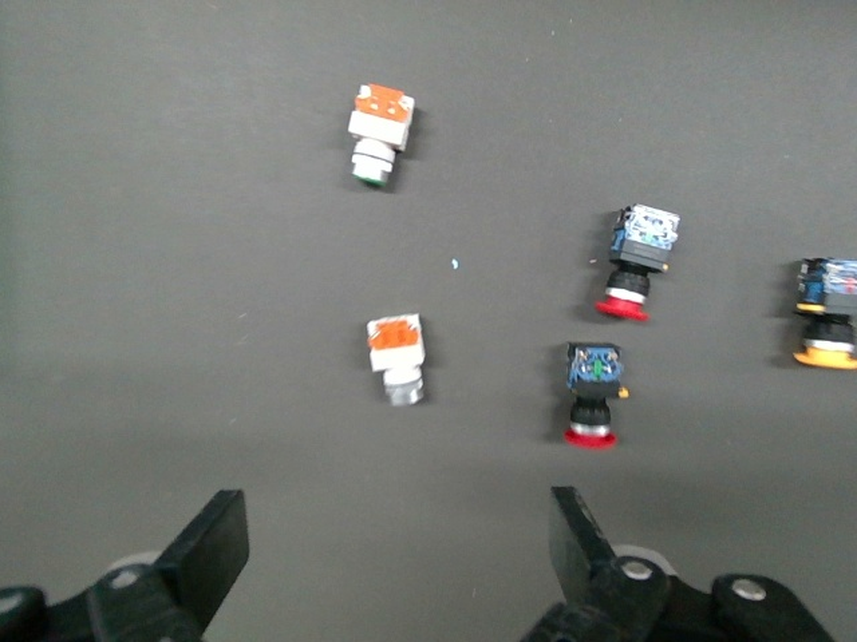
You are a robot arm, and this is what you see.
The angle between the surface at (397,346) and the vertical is 84 deg.
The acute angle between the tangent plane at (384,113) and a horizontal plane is 1 deg.
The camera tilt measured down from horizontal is 81 deg.
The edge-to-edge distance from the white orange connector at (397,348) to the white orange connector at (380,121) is 9.2cm.
